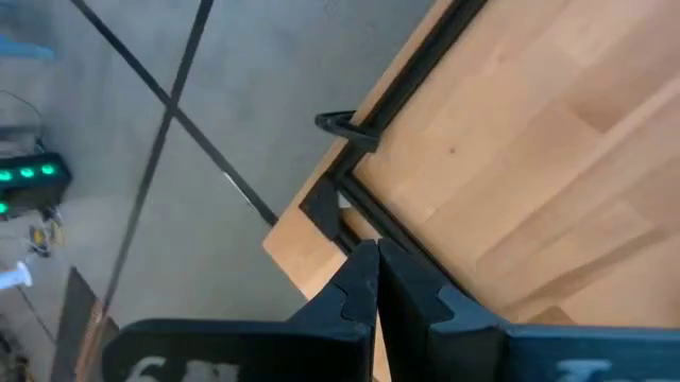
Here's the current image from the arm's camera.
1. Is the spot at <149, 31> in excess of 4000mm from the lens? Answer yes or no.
No
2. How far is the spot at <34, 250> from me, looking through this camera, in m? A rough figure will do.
It's 3.52m away.
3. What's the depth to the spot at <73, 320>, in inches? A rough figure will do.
Roughly 135in.
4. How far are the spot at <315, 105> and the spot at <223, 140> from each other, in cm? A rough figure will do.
Estimated: 58cm.
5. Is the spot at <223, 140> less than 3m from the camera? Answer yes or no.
Yes
